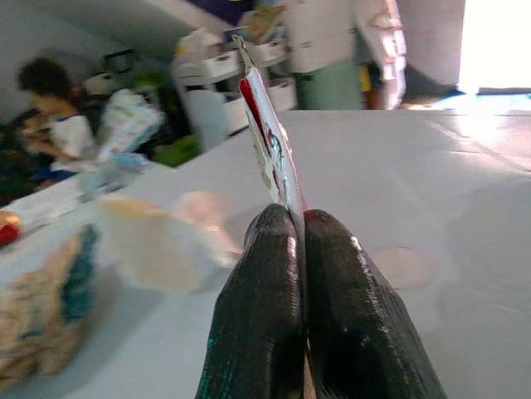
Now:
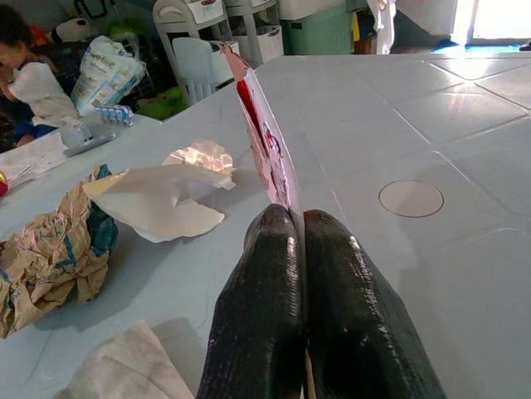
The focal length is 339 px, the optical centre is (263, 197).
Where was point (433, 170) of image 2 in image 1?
[427, 235]
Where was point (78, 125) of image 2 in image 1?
[95, 172]
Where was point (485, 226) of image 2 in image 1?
[481, 302]
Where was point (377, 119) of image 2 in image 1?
[373, 176]
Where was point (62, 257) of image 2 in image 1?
[30, 326]
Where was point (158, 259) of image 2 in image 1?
[133, 327]
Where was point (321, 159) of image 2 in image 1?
hidden
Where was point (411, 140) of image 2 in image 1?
[407, 200]
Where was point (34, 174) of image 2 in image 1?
[47, 220]
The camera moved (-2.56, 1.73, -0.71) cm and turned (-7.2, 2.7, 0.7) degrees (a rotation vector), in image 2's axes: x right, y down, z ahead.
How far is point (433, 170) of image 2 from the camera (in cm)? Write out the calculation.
In image 1: (427, 235)
Lens distortion: small
Without the rotation = (427, 235) rotated by (7.2, -2.7, -0.7) degrees = (407, 190)
Shift in x = 407 - 433 = -26 px
Pixels from centre = 407 - 263 = 144 px
Depth = (focal length * move right - pixels from centre * move ahead) / shift = (339 * (-2.56) - 144 * (-0.71)) / (-26) = (-867.84 - (-102.24)) / (-26) = -765.6 / (-26) = 29.4 cm
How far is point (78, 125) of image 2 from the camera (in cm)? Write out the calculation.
In image 1: (95, 172)
Lens distortion: small
Without the rotation = (95, 172) rotated by (7.2, -2.7, -0.7) degrees = (71, 130)
Shift in x = 71 - 78 = -7 px, too small to triangulate
Depth ~ 118.4 cm
